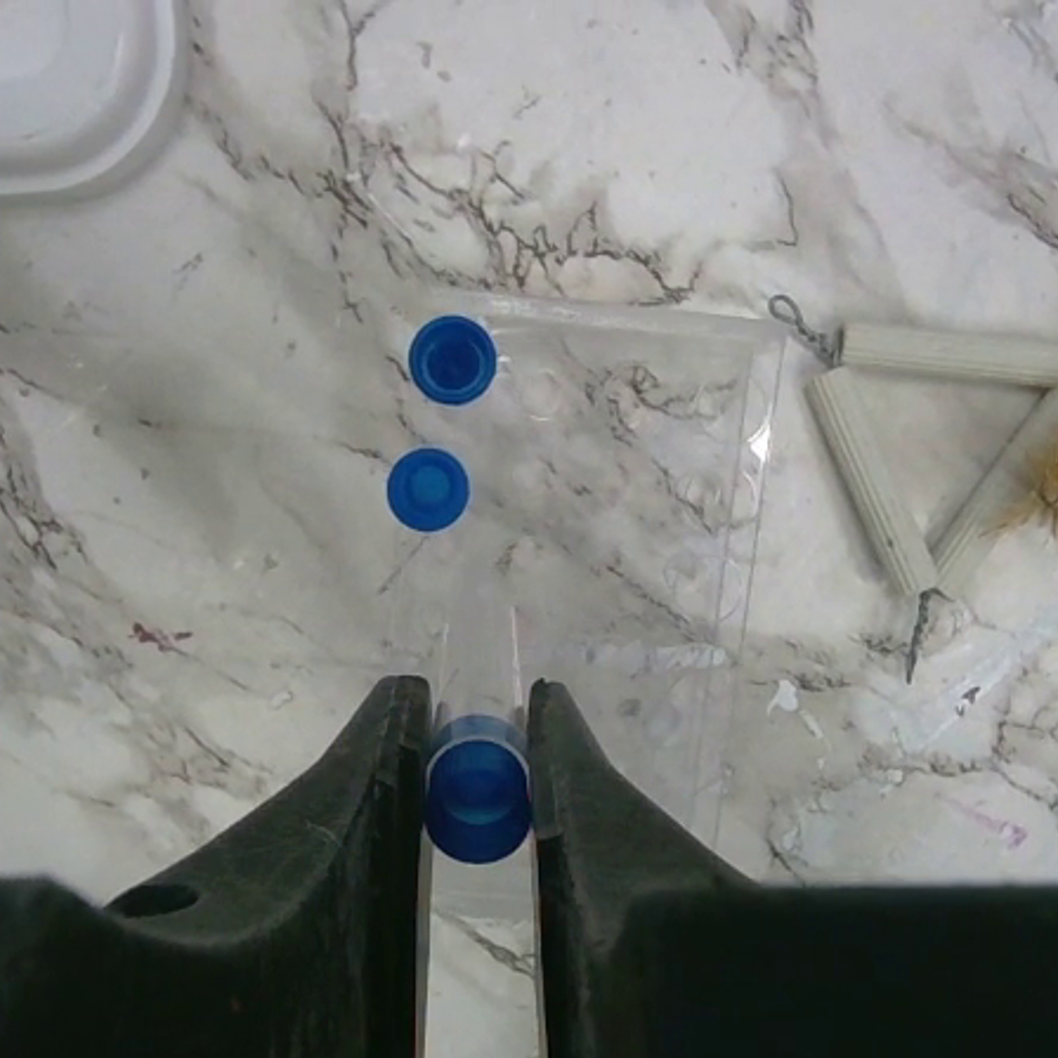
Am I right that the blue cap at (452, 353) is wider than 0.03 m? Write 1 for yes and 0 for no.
0

